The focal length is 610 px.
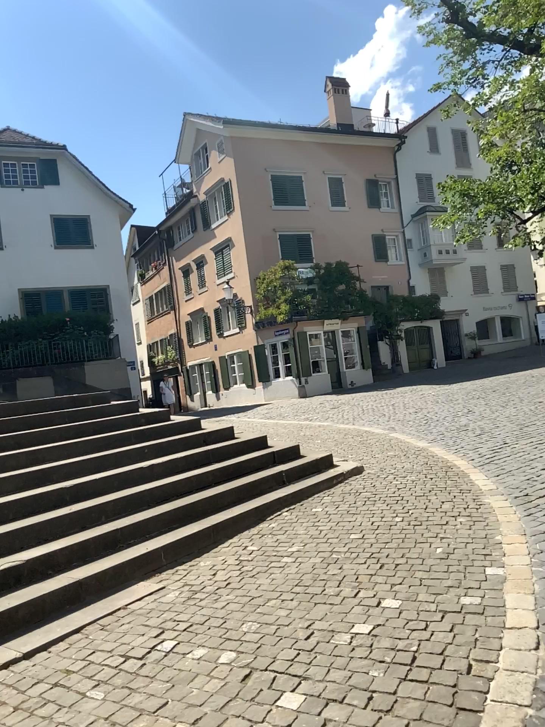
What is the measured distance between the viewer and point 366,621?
305 cm

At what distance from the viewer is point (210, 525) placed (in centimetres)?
496

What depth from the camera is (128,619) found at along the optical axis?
3.45 m

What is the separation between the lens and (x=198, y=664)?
282 cm

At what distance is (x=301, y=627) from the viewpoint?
307 centimetres

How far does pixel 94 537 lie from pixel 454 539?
8.52 feet

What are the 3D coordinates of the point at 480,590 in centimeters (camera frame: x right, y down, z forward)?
(111, 123, 326)

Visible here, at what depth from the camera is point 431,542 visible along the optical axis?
4156 mm

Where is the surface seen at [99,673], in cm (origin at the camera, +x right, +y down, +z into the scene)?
(-83, 148, 287)

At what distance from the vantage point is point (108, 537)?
4.56m

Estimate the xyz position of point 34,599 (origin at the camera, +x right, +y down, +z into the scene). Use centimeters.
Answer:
(-146, 145, 369)

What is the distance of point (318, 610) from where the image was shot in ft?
10.7

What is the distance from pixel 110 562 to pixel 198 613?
3.72 feet

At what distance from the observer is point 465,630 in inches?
112
